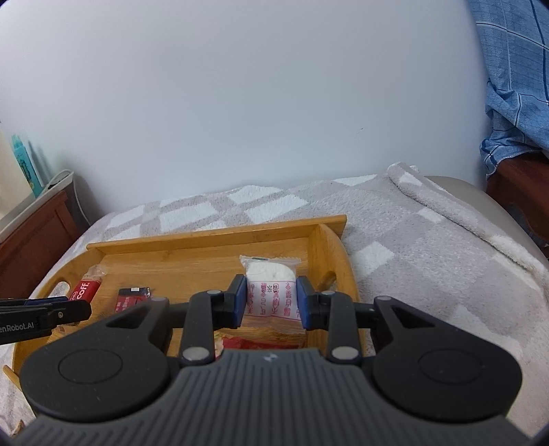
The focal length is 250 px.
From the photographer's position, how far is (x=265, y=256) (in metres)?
0.257

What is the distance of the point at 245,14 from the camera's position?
32.5 centimetres

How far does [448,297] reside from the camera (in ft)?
0.568

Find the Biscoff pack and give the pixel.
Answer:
(84, 288)

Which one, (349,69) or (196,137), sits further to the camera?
(196,137)

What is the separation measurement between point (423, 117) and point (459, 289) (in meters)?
0.337

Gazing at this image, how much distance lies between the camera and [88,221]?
0.630 metres

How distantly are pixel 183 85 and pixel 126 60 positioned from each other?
15.1 cm

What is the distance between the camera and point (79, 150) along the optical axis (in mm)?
507

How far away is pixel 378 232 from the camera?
0.893 feet

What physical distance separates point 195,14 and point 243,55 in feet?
0.408

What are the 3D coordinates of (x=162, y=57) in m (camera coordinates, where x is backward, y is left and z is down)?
(-0.378, 0.203, -0.299)

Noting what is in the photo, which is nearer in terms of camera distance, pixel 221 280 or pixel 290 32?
pixel 221 280

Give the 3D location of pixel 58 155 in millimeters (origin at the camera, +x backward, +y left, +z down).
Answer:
(-521, 601, -178)

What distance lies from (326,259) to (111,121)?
53.5cm

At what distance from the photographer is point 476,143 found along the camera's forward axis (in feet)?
1.232

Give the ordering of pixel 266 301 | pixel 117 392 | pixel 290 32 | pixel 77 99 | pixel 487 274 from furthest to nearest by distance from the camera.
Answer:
pixel 77 99
pixel 290 32
pixel 487 274
pixel 266 301
pixel 117 392

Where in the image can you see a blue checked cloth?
[515,69]

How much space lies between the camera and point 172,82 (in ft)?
1.330
